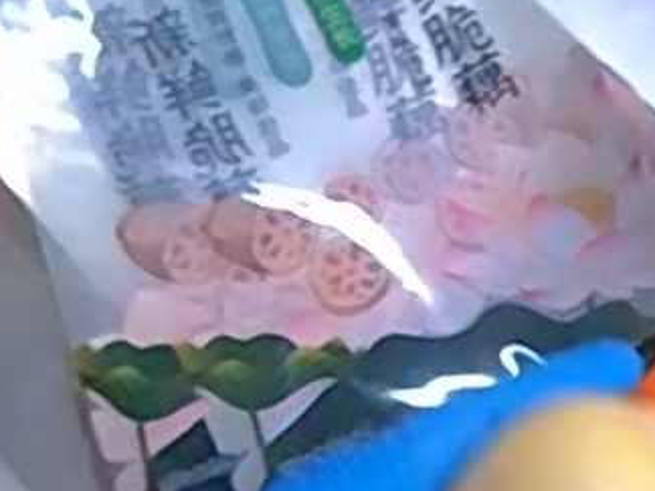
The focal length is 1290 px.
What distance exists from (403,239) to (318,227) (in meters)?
0.034

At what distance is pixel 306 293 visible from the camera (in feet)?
1.661

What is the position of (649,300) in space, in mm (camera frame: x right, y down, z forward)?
(121, 21, 478)

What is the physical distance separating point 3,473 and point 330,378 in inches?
5.29

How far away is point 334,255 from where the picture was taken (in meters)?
0.507

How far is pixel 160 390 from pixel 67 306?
0.049m

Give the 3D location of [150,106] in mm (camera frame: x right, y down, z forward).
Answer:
(-71, -56, 526)

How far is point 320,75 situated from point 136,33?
3.03 inches

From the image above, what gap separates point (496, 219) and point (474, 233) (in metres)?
0.010

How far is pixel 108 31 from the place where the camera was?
1.739ft

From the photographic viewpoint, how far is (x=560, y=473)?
34.0 cm

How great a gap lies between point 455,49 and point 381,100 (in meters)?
0.037

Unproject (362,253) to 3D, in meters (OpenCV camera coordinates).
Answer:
(0.014, 0.003, 0.507)

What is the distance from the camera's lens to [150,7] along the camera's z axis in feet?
1.748

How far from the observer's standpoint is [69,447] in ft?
1.767

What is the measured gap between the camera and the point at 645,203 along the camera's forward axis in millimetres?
484

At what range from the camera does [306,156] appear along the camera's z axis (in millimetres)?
517

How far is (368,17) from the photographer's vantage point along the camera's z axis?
52.8 cm
